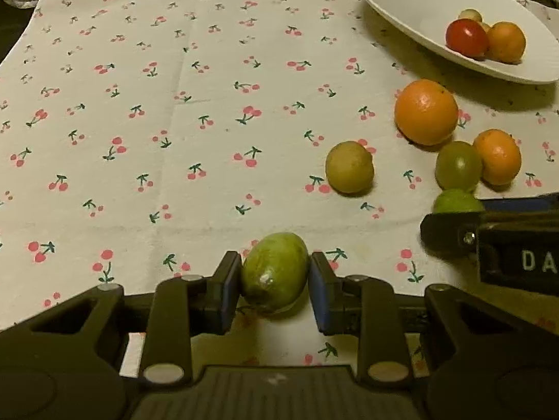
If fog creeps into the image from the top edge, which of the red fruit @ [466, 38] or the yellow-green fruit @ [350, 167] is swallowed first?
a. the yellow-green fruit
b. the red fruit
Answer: b. the red fruit
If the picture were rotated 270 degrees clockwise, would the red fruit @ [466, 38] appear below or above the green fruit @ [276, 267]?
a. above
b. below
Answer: a. above
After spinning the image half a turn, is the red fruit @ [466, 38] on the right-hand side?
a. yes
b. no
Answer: b. no
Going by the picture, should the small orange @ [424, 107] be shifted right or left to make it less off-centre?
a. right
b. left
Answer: b. left
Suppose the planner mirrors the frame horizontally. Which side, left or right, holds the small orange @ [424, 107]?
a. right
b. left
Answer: b. left
